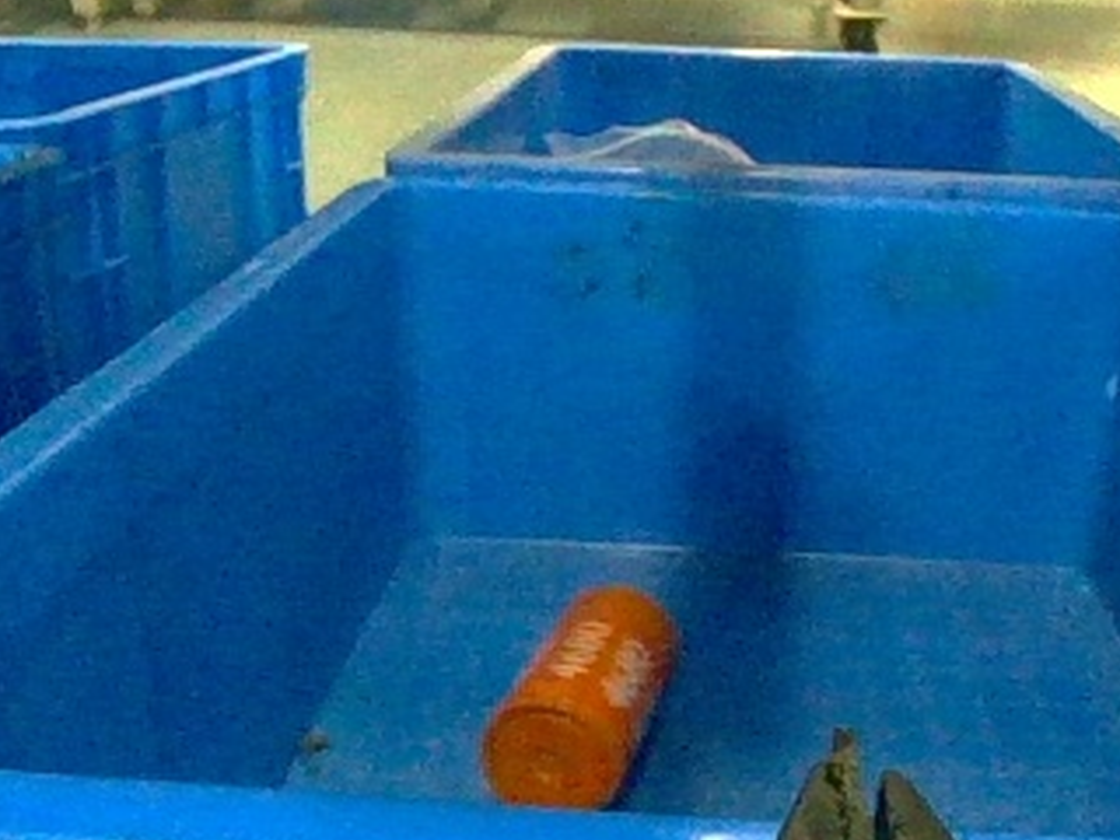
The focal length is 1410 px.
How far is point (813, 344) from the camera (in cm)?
57.4
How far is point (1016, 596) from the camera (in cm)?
58.1
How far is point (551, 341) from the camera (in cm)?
57.5
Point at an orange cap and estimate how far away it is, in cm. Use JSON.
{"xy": [586, 698], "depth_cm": 43.1}
